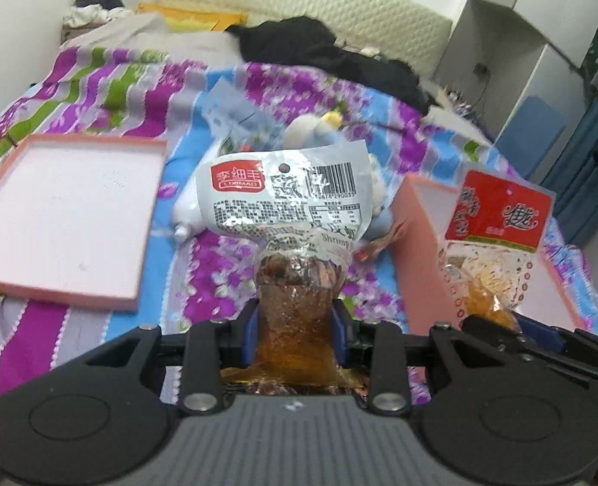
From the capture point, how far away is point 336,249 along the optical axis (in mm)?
162

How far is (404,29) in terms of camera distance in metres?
1.60

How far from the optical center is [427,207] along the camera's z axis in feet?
1.95

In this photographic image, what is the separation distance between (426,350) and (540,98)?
89.84 inches

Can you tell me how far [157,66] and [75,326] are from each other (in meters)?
0.64

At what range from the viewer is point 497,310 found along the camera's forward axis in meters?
0.19

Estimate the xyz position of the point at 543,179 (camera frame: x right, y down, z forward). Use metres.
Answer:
(1.986, -0.495, 2.009)

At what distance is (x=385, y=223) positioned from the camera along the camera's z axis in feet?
1.77

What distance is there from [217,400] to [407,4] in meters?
2.18

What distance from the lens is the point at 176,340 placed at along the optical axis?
9.5 cm

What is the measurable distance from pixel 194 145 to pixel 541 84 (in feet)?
6.88

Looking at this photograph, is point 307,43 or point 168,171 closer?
point 168,171

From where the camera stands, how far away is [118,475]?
1.42 inches

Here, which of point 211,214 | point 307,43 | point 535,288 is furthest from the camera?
point 307,43

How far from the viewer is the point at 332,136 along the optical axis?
537 mm

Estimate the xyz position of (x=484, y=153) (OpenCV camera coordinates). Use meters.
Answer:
(0.584, -0.274, 0.859)

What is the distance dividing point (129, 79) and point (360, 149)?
0.70m

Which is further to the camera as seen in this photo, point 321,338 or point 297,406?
point 321,338

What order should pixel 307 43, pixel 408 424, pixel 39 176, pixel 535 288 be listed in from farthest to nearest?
pixel 307 43
pixel 535 288
pixel 39 176
pixel 408 424

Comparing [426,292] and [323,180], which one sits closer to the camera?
[323,180]

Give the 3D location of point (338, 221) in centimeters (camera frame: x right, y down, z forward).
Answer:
(2.3, -1.2, 18.7)

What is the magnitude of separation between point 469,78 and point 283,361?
7.996 ft

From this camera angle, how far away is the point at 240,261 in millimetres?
440
